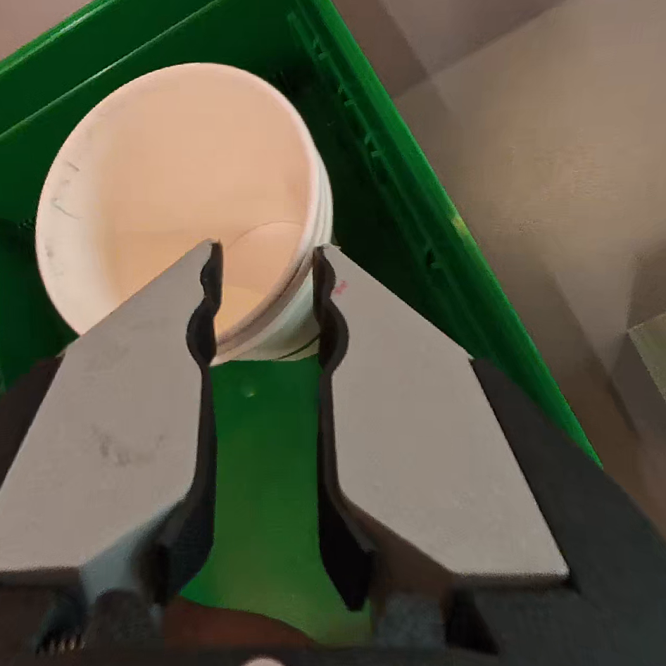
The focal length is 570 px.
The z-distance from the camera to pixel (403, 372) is 9.4 cm.
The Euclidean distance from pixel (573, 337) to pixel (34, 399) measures 22.6 cm.
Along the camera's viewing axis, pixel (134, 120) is 16.3 cm out.
